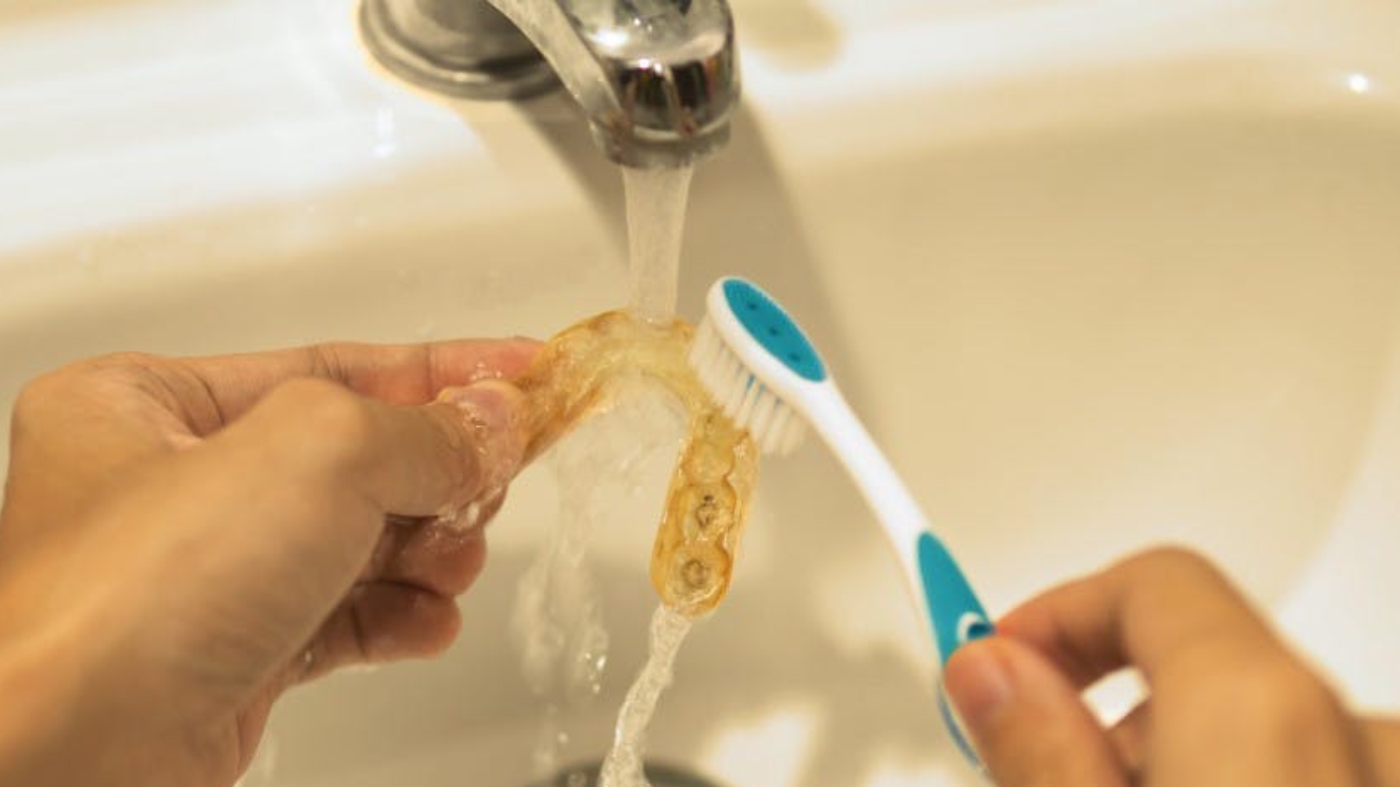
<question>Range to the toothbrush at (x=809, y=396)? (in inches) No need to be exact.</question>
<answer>16 in.</answer>
